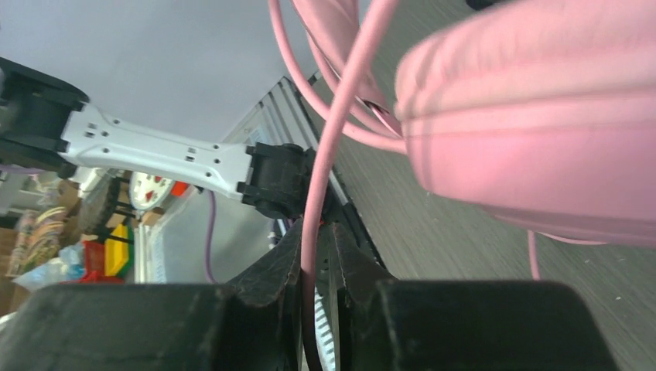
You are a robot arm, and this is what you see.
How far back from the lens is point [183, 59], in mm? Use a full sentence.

Point [183, 59] appears at a camera distance of 588 millimetres.

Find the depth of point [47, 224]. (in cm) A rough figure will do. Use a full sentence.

The range from the camera to point [47, 224] is 279 centimetres.

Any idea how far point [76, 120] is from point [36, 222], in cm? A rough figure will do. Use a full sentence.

A string stretched from point [76, 120] to point [36, 222] would measure 341 centimetres.

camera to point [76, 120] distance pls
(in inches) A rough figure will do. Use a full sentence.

Point [76, 120] appears at a camera distance of 14 inches.

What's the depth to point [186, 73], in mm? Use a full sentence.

In camera coordinates, point [186, 73] has a depth of 609 millimetres.

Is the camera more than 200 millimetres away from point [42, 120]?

yes

